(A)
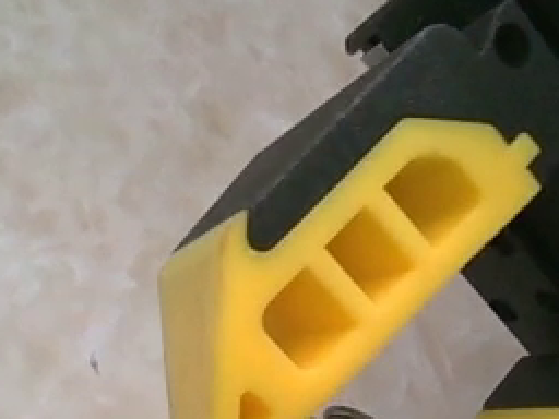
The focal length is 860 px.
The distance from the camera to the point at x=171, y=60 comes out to 0.477 m.
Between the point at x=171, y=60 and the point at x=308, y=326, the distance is 0.379 m.
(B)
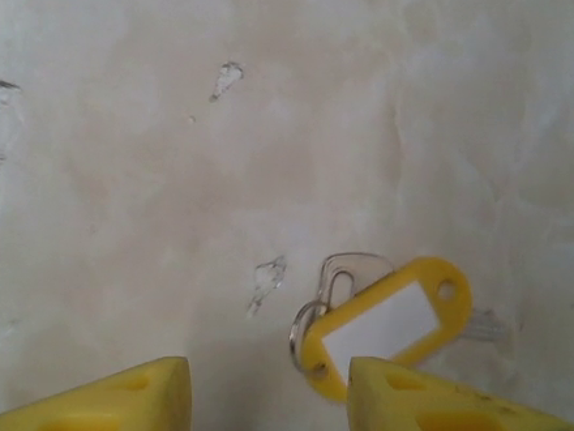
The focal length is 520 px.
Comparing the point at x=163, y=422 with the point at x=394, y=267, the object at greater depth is the point at x=394, y=267.
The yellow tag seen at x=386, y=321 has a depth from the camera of 0.134 m.
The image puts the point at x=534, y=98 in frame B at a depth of 0.146 m.
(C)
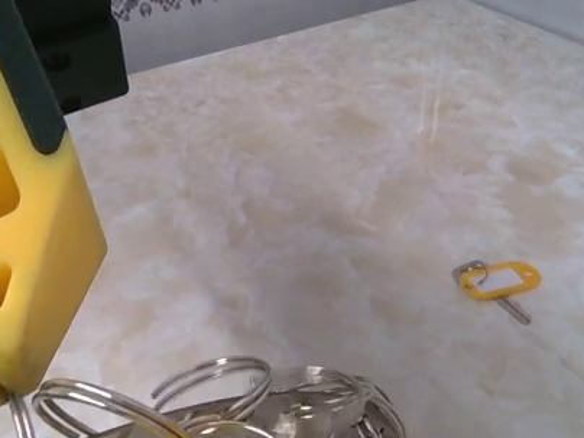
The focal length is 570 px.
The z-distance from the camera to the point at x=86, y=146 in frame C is 0.490 m.
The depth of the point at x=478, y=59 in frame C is 0.576 m.
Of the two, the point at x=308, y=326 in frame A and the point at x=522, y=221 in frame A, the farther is the point at x=522, y=221 in frame A.
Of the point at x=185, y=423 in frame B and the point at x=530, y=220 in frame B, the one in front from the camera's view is the point at x=185, y=423 in frame B.
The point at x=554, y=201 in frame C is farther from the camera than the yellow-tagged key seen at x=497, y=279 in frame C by 0.059 m.
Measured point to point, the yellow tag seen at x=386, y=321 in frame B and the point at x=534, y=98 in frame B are 0.076 m apart.
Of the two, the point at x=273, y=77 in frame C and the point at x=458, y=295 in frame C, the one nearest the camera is the point at x=458, y=295 in frame C.
